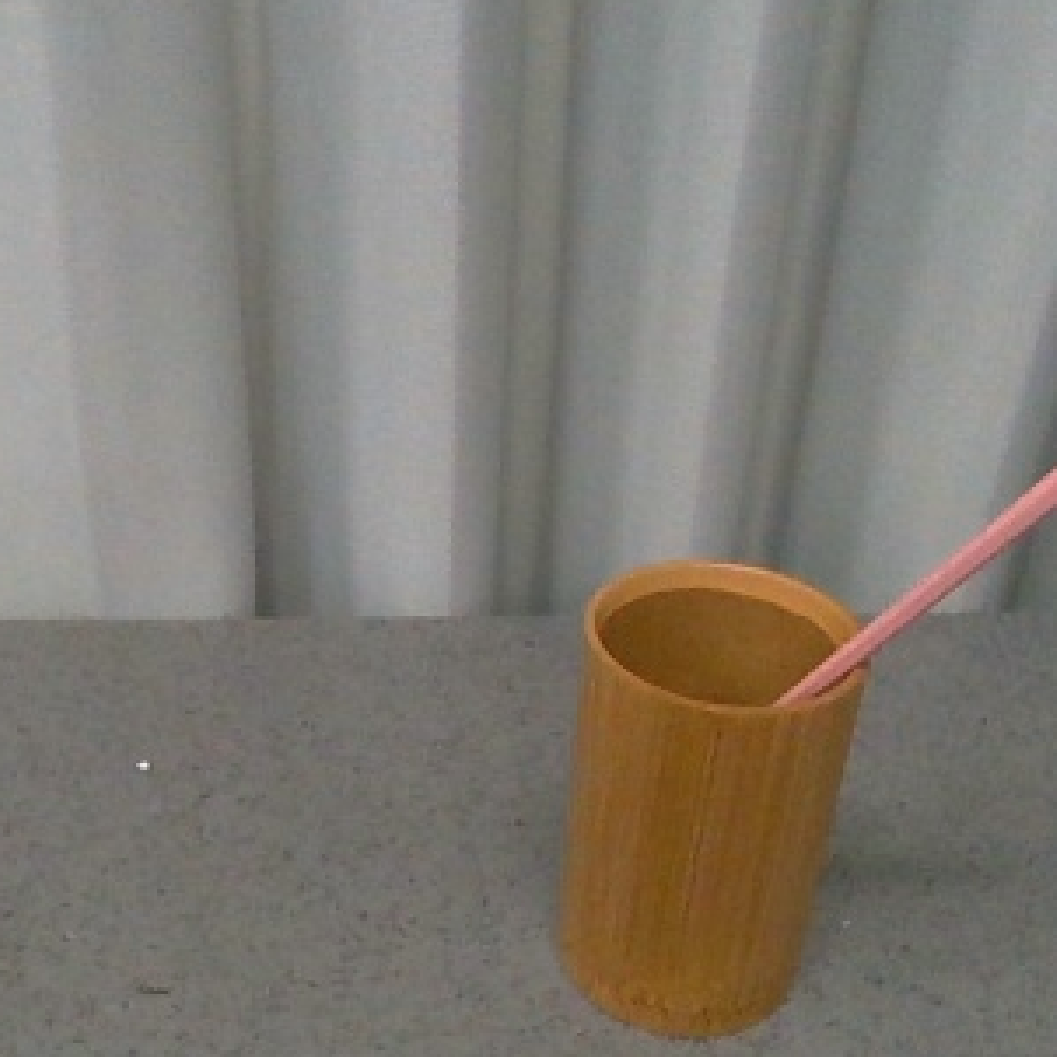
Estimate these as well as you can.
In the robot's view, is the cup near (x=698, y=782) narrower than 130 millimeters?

Yes

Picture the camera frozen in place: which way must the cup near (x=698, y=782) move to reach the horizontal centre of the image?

Left

